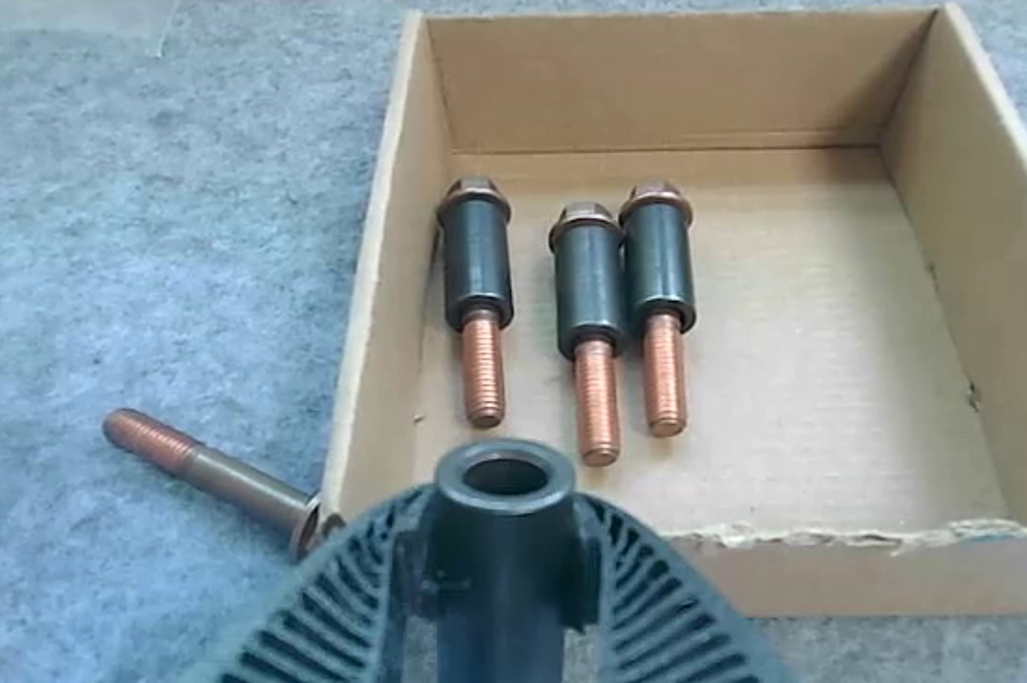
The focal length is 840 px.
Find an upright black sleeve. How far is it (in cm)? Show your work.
Pixel: (499, 639)
Edge pixels: (419, 588), (587, 572)
Span in pixels = √((587 − 419)² + (588 − 572)²) = 169 px
Physical span ≈ 2.3 cm
Depth = focal length × physical span ÷ span in pixels = 840 × 2.3 ÷ 169 = 11.4 cm
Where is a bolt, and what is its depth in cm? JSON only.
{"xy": [211, 467], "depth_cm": 20.0}
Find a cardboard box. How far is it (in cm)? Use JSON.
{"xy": [676, 79], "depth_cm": 24.7}
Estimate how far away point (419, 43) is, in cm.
22.4
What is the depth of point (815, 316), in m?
0.230
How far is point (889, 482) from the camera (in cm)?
20.1
